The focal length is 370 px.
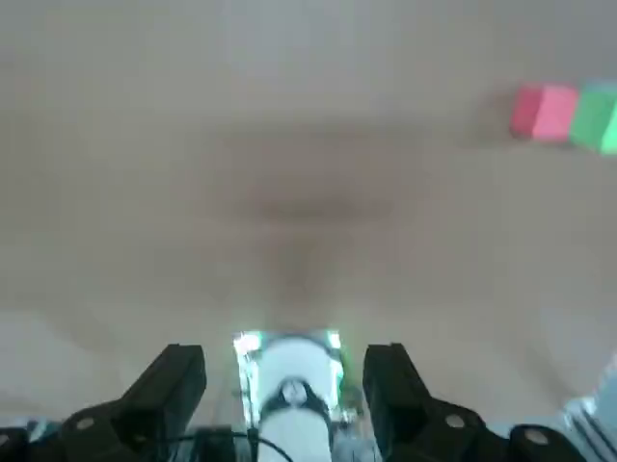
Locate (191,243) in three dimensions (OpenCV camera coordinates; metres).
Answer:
(-0.195, 0.015, 0.605)

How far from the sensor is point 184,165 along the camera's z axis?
1.772 feet

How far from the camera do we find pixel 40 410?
788 mm

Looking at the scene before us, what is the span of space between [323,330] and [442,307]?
22.7cm

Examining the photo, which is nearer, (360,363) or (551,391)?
(360,363)

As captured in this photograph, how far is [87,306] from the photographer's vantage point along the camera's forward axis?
25.91 inches

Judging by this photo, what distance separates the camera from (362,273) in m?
0.65

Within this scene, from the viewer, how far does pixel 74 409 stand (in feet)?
2.60

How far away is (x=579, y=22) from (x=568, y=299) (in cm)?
47.4

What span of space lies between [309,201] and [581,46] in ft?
1.37

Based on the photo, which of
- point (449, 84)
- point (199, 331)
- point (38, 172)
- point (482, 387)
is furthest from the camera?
point (482, 387)

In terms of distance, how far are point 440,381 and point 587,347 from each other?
30.6 cm

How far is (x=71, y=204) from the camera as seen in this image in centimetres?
56.3

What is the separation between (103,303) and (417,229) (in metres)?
0.56

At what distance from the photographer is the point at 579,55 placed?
489 mm

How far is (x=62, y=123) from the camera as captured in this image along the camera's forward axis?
505 millimetres

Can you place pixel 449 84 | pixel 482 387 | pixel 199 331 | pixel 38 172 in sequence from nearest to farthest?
pixel 449 84 → pixel 38 172 → pixel 199 331 → pixel 482 387

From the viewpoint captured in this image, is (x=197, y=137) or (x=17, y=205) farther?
(x=17, y=205)

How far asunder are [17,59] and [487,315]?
83.2cm

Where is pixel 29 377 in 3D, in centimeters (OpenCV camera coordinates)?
(-56.4, 28.6, 73.9)

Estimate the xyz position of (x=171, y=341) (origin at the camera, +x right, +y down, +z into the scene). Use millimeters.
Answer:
(-267, 202, 706)

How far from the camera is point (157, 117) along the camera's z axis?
506 millimetres

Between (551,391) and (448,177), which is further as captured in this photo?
(551,391)
